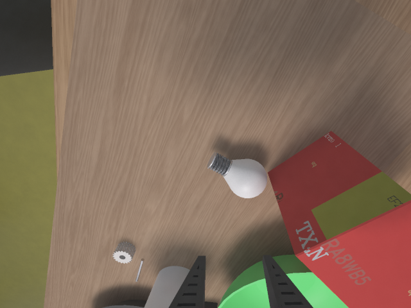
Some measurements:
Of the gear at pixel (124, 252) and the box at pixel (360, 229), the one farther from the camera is the gear.
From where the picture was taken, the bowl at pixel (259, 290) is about 29.4 centimetres away.
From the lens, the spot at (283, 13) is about 14.9 centimetres away.
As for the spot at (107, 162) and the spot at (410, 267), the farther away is the spot at (107, 162).
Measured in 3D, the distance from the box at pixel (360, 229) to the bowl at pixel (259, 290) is 23.8 centimetres.
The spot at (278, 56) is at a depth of 16.1 centimetres.
